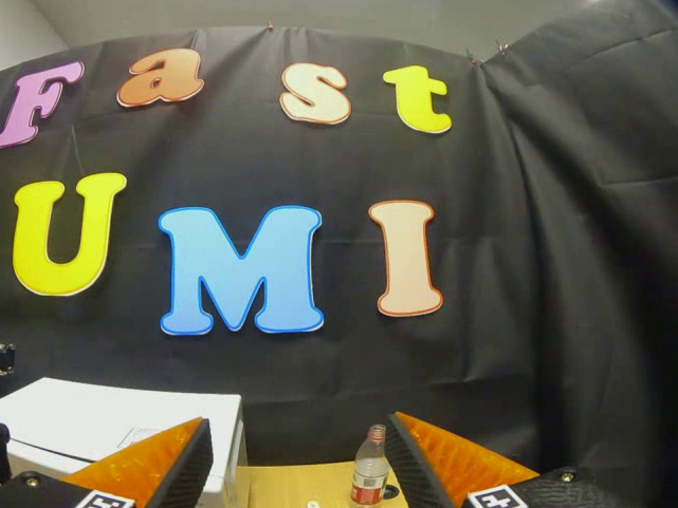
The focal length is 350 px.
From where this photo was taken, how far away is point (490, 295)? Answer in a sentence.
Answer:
It's about 81.7 cm away.
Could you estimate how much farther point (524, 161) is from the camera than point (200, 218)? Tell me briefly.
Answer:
Roughly 14.5 cm farther from the camera.
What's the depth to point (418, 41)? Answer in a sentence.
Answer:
The depth is 93.7 cm.
